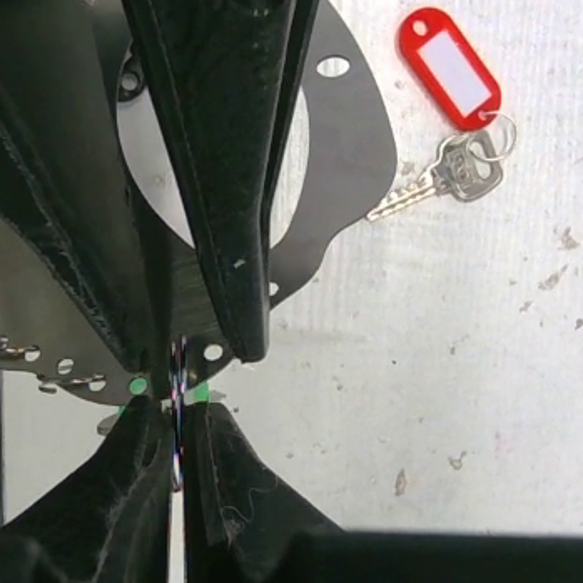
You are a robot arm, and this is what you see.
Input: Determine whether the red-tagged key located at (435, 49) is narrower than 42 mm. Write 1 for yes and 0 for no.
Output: 1
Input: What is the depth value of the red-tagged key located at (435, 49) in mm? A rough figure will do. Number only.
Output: 262
